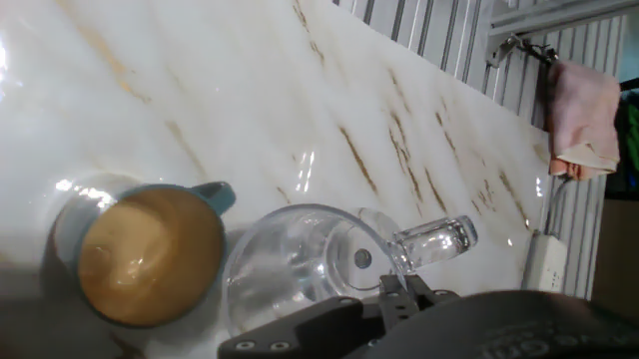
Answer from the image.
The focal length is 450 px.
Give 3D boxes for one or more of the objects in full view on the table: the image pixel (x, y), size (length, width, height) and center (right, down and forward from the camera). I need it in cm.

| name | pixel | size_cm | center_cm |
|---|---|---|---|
| teal mug | [139, 254] | [9.0, 8.3, 10.5] | [-12.1, 3.8, 29.9] |

